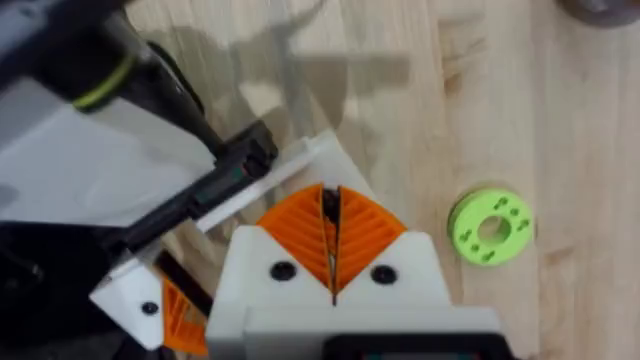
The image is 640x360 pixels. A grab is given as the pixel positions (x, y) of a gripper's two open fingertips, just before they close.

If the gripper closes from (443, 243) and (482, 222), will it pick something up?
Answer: Yes

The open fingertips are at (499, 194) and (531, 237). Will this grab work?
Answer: No

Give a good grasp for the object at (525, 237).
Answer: [[452, 257], [484, 225]]

